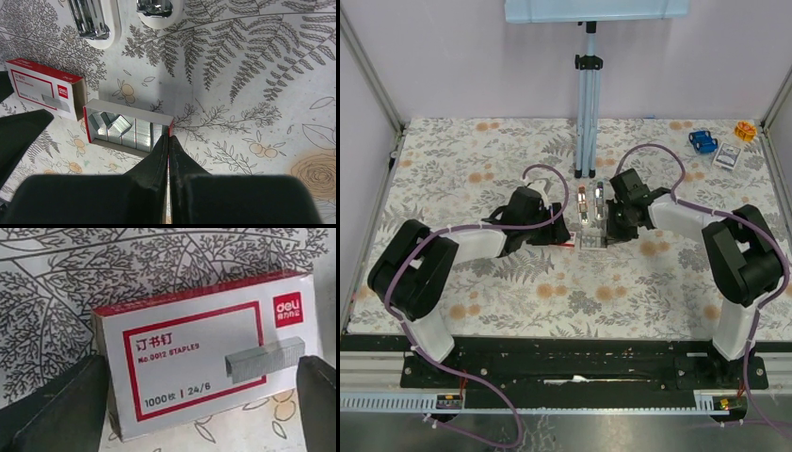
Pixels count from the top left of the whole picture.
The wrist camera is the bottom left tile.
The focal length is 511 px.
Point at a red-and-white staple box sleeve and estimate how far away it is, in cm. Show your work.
Pixel: (205, 356)
Opposite edges: (199, 289), (224, 411)
Size in pixels = sqrt((224 - 199)**2 + (411 - 289)**2) = 125 px
True size ~ 3.8 cm
Depth = focal length * true size / size in pixels = 511 * 3.8 / 125 = 15.5 cm
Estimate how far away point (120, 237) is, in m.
0.150
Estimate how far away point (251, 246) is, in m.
0.169
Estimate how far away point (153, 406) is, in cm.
14.5
